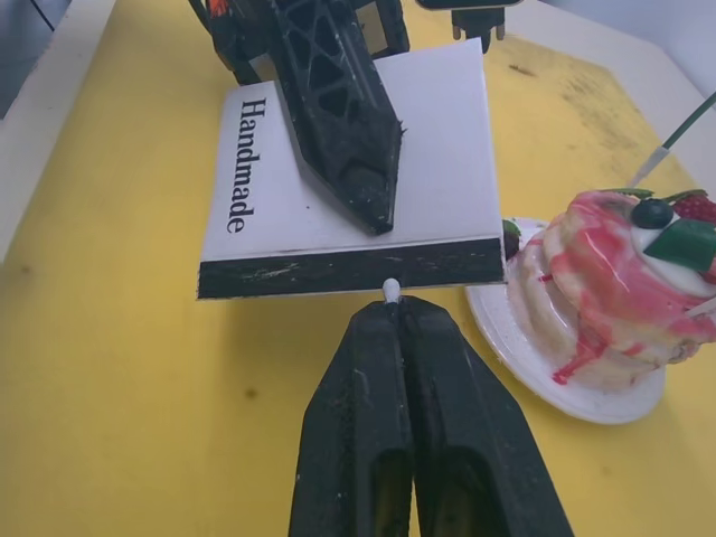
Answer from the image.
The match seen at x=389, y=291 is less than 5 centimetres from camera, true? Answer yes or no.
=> no
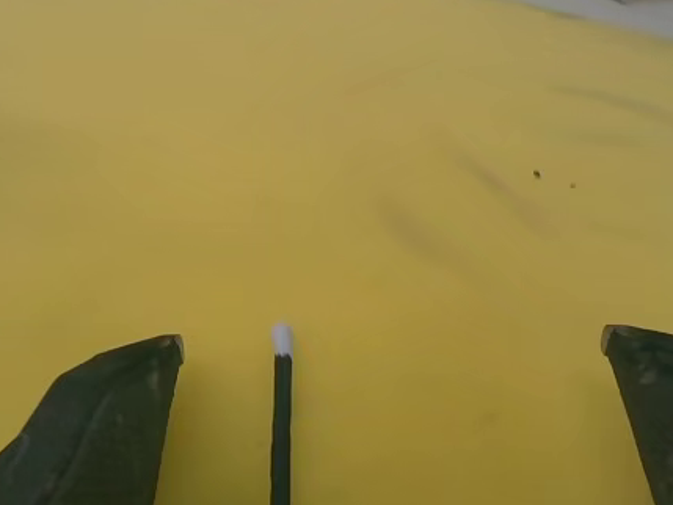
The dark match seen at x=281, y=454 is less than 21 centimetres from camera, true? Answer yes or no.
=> yes
